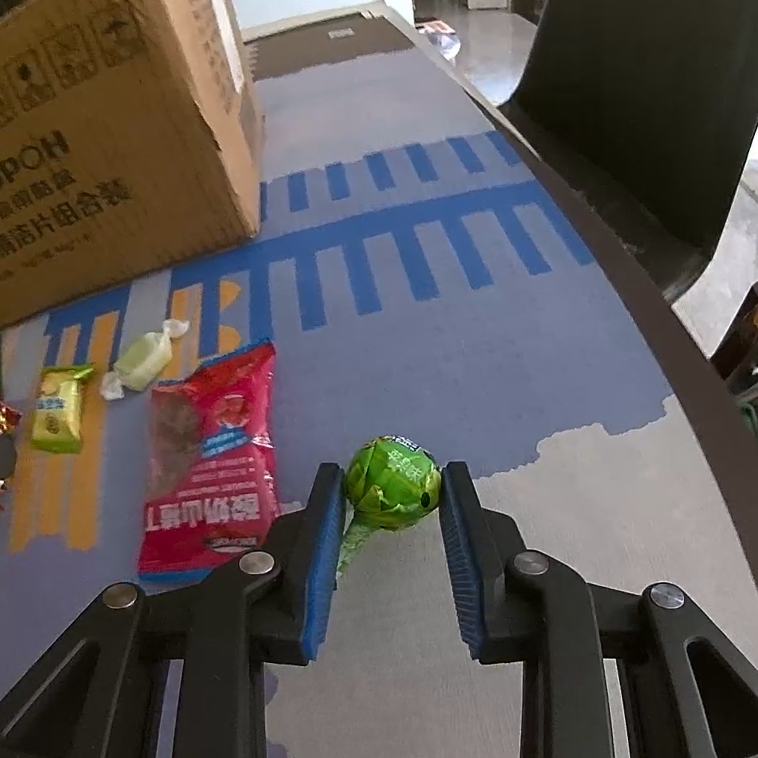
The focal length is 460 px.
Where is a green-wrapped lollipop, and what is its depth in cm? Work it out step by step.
Location: (391, 483)
Edges: (349, 464), (395, 529)
Size in pixels = √((395 - 349)² + (529 - 464)²) = 80 px
Physical size ≈ 1.9 cm
Depth = focal length · physical size / size in pixels = 460 · 1.9 / 80 = 10.9 cm
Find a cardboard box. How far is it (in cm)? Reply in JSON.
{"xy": [79, 152], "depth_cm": 14.3}
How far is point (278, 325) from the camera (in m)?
0.182
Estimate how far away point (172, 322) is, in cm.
18.4
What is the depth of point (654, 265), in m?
0.475
